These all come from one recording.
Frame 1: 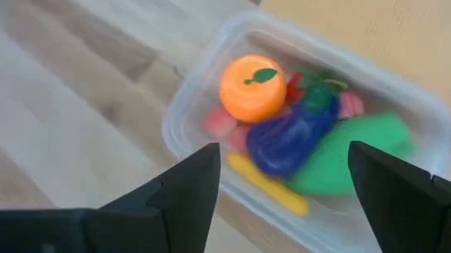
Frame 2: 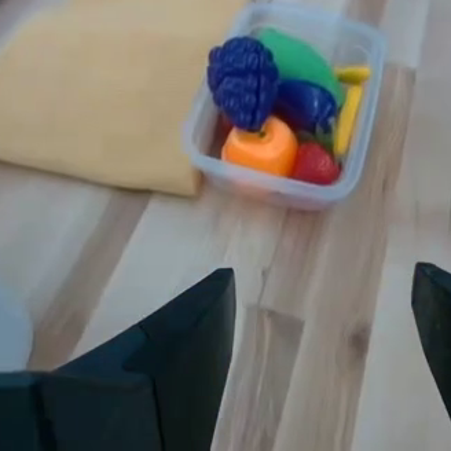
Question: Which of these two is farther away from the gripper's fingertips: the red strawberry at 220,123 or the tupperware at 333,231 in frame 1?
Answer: tupperware

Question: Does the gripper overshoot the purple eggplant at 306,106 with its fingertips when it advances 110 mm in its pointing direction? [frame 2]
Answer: no

